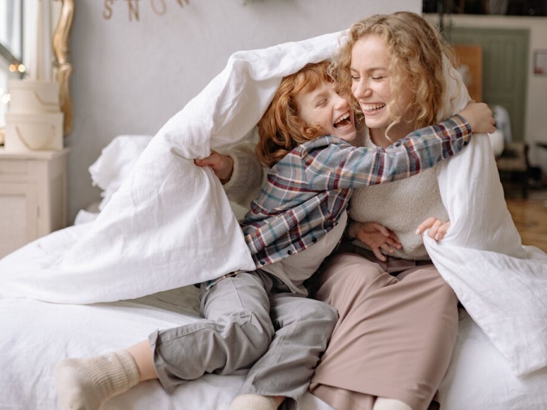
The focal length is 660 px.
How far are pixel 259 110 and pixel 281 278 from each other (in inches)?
16.9

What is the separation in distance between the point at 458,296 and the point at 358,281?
0.71ft

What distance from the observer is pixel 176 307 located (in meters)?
1.63

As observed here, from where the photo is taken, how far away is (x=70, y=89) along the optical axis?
2901 mm

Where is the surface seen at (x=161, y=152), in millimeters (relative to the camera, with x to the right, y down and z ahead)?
(-267, -125, 1566)

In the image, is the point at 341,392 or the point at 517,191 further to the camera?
the point at 517,191

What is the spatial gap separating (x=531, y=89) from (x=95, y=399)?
823 centimetres

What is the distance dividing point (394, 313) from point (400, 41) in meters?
0.62

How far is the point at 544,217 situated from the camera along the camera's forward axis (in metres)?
5.65

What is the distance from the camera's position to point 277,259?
159 cm

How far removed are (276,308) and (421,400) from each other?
389mm

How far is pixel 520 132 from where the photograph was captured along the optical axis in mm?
8413

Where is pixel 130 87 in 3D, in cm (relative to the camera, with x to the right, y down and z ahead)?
(-63, -52, 293)

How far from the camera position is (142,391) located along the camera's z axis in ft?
4.17

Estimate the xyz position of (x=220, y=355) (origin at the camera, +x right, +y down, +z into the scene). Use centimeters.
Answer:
(-10, 30, 130)

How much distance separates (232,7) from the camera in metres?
2.88

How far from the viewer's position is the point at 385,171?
58.6 inches

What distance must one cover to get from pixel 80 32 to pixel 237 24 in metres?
0.69

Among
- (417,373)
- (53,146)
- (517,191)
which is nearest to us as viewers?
(417,373)

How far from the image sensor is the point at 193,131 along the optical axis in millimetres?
1570

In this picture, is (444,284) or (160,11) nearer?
(444,284)

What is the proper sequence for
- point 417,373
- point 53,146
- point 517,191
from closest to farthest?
point 417,373
point 53,146
point 517,191
